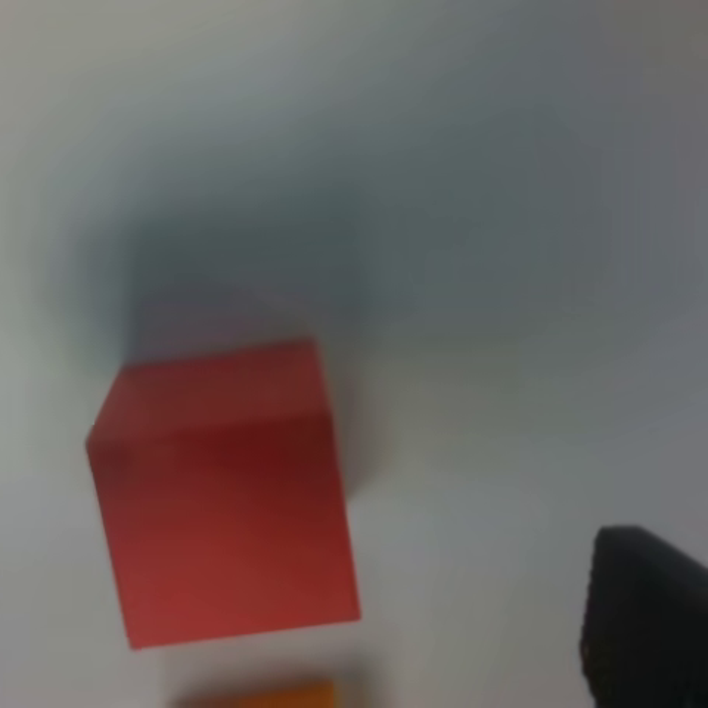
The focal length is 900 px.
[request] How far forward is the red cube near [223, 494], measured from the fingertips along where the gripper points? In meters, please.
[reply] 0.030
